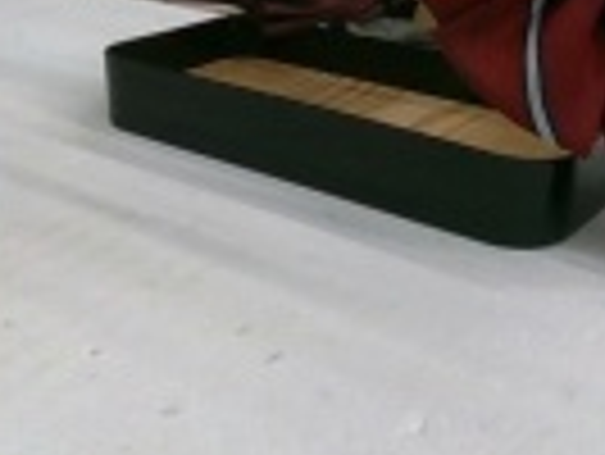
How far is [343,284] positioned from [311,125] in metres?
0.073

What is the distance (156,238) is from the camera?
30.6cm

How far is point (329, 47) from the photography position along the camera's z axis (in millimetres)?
434

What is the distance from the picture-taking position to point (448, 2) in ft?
0.945

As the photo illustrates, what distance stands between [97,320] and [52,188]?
0.093 meters

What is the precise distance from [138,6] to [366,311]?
0.392 m

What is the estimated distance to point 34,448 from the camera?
0.697 feet

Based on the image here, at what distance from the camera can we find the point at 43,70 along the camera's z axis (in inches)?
18.46

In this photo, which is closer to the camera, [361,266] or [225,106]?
[361,266]

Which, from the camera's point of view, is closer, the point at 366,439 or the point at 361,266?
the point at 366,439

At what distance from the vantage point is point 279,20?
43.1cm

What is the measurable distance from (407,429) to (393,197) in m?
0.116

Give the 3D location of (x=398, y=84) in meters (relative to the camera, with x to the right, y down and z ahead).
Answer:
(0.040, -0.062, 0.420)

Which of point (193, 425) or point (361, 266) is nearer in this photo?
point (193, 425)

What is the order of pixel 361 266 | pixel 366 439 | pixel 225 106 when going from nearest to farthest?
pixel 366 439 → pixel 361 266 → pixel 225 106

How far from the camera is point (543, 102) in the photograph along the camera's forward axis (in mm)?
286

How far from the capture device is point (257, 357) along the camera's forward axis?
0.815ft

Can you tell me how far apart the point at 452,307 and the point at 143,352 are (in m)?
0.084

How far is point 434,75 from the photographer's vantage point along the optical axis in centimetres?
41.2

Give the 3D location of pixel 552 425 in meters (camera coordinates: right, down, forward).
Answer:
(0.055, 0.043, 0.227)

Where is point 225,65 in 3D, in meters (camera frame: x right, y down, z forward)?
(-0.035, -0.074, 0.444)

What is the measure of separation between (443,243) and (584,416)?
3.50 inches

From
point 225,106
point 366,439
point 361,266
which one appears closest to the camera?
point 366,439
